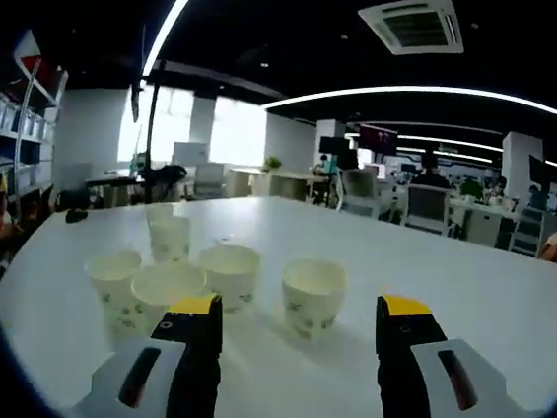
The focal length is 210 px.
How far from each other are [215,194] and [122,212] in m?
2.434

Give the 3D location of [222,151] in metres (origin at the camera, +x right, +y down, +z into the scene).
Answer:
(-1.513, -1.522, 5.290)

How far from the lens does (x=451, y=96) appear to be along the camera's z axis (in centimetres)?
250.1

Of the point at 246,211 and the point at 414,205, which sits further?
the point at 414,205

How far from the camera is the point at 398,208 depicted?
6.420 ft

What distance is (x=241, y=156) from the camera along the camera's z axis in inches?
222.87

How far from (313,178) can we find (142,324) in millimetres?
3730

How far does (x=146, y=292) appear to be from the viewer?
14.0cm

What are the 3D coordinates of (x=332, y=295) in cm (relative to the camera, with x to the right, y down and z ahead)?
(4.6, 7.6, 16.7)

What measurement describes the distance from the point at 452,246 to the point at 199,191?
3.122m

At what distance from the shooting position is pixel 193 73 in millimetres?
3385

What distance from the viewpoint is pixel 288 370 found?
0.157m

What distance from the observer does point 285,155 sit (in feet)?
21.040

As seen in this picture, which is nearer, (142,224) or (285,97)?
(142,224)

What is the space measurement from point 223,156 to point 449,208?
514.6cm

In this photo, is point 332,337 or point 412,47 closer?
point 332,337

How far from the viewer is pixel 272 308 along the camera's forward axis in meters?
0.255
